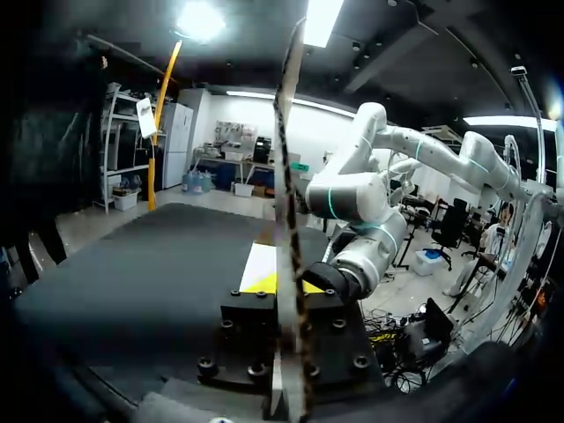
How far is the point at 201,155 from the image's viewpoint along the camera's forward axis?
4.259 m

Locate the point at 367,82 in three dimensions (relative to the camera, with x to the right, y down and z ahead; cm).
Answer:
(199.4, -294.3, 334.7)

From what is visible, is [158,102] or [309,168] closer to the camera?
[158,102]

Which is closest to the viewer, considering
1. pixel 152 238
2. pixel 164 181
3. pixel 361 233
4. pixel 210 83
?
pixel 361 233

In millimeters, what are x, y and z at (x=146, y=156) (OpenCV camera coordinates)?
(-2603, -962, 2756)

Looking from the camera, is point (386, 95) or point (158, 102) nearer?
point (158, 102)

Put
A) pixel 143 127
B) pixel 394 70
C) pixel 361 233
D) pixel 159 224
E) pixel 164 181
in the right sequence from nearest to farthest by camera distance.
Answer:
pixel 361 233 → pixel 159 224 → pixel 143 127 → pixel 394 70 → pixel 164 181

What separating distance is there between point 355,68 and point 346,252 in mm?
3893

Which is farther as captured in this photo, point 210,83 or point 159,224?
point 210,83

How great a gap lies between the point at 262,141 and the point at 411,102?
161.79 inches

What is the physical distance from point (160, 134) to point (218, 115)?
2030 mm

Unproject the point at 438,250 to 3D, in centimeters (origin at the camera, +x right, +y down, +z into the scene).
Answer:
(237.6, 67.3, 206.4)

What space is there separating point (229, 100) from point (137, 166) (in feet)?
10.310

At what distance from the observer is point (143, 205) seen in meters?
2.400

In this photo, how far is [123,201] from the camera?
1.989 meters

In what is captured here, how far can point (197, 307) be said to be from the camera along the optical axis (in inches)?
10.11

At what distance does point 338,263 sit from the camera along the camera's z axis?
29.4 centimetres

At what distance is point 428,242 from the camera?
3.137 m

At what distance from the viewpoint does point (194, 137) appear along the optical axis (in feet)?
13.421

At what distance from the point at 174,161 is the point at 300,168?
3017 mm

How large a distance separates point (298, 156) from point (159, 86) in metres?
4.011

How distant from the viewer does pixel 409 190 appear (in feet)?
4.945

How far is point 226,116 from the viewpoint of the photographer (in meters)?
4.531
